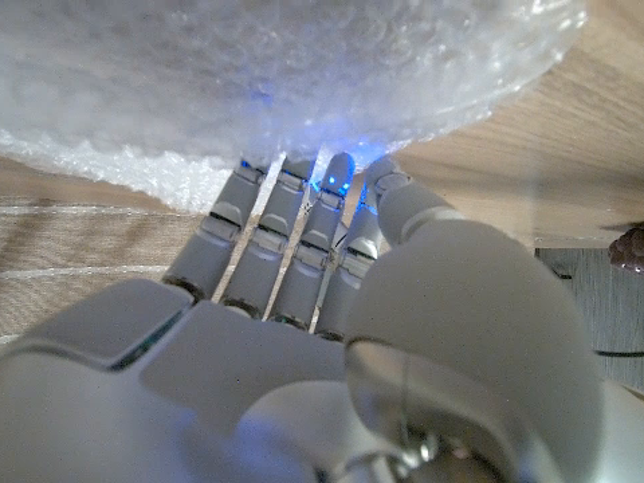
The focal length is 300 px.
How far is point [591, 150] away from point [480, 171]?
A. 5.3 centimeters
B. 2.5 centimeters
A. 5.3 centimeters
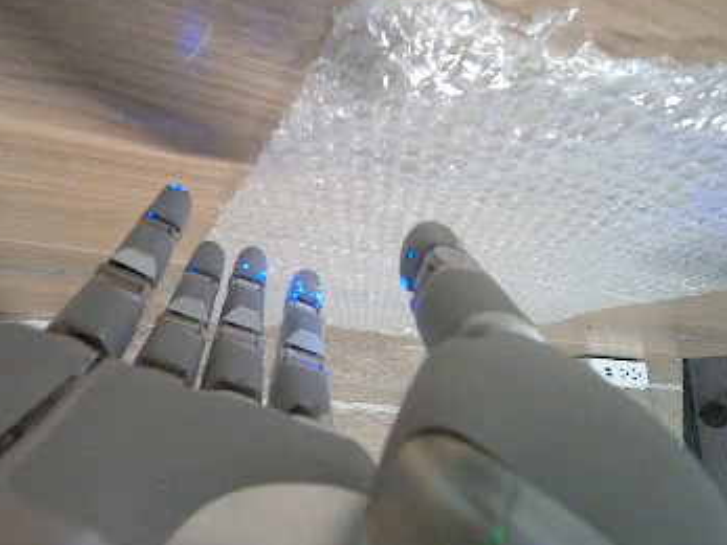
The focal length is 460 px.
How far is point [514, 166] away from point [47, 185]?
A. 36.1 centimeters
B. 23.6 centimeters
B. 23.6 centimeters
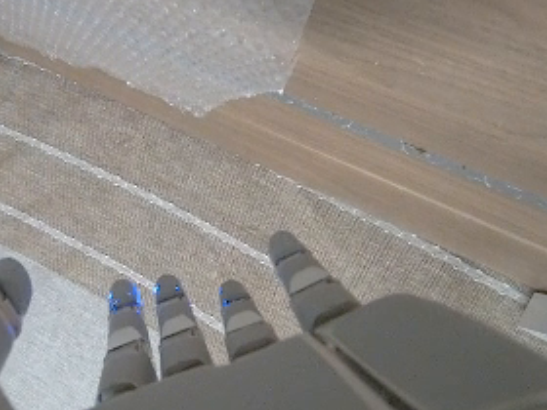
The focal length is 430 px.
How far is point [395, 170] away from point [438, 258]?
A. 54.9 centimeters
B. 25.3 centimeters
B. 25.3 centimeters
